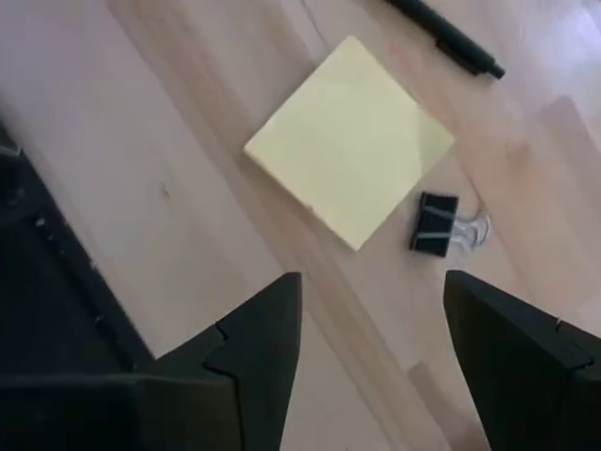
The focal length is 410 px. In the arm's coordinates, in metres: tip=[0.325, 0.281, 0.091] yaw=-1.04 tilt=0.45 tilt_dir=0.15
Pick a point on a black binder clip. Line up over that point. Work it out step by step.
Black binder clip: pixel (436, 223)
Spot straight below the gripper: (329, 271)
Offset right in the picture ≈ 0.055 m
Offset up in the picture ≈ 0.025 m
Picture right, in the arm's axes = (cos(yaw), sin(yaw)) = (cos(-1.04), sin(-1.04)) = (0.506, -0.862)
Picture up, in the arm's axes = (-sin(yaw), cos(yaw)) = (0.862, 0.506)
Move = offset right × picture right + offset up × picture up = 0.055 × (0.506, -0.862) + 0.025 × (0.862, 0.506) = (0.049, -0.035) m
Goal = tip + move = (0.325, 0.281) + (0.049, -0.035) = (0.374, 0.246) m
Distance to move = √(0.049² + (-0.035)²) = 0.060 m
Already lined up (within 0.02 m)? 0.060 ≥ 0.02, so no
